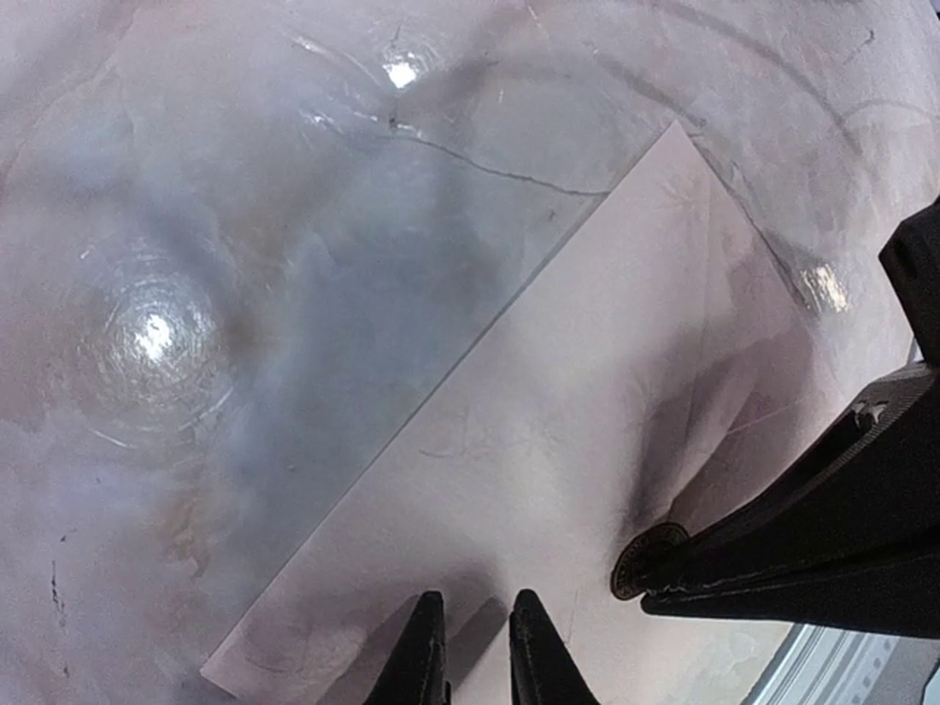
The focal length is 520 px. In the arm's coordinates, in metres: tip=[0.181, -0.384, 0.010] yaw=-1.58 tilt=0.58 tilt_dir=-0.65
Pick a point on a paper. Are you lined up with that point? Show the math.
Paper: pixel (651, 382)
Going straight down, the gripper lands at: (469, 600)
Error right in the picture ≈ 0.046 m
Error up in the picture ≈ 0.042 m
Picture right, in the arm's axes = (cos(yaw), sin(yaw)) = (cos(-1.58), sin(-1.58)) = (-0.009, -1.000)
Picture up, in the arm's axes = (-sin(yaw), cos(yaw)) = (1.000, -0.009)
Move = error right · picture right + error up · picture up = 0.046 · (-0.009, -1.000) + 0.042 · (1.000, -0.009) = (0.042, -0.046) m
Target = tip + move = (0.181, -0.384) + (0.042, -0.046) = (0.223, -0.430) m
Distance to move = √(0.042² + (-0.046)²) = 0.062 m
Lined up (within 0.02 m)? 0.062 ≥ 0.02, so no
